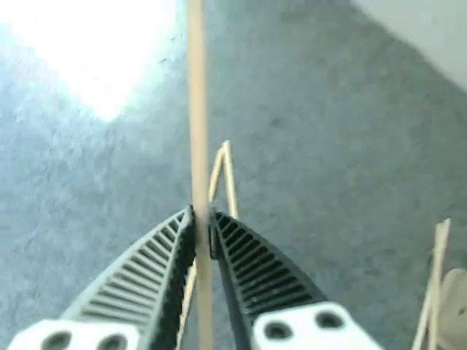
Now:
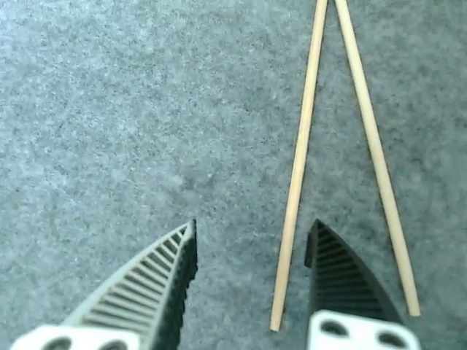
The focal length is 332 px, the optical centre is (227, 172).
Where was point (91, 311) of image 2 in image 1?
on the gripper
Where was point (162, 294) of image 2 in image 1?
on the gripper
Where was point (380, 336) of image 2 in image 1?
on the gripper
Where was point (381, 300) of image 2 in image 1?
on the gripper
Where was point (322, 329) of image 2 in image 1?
on the gripper
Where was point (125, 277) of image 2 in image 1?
on the gripper
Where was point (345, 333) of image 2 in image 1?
on the gripper
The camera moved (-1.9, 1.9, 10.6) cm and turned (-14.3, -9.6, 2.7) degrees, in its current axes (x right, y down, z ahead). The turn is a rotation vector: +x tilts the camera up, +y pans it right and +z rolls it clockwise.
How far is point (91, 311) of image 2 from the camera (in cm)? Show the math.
In image 1: it moves with the camera, so can't triangulate
Depth by eye ≈ 8.4 cm
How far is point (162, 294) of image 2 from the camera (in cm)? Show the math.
In image 1: it moves with the camera, so can't triangulate
Depth by eye ≈ 9.1 cm
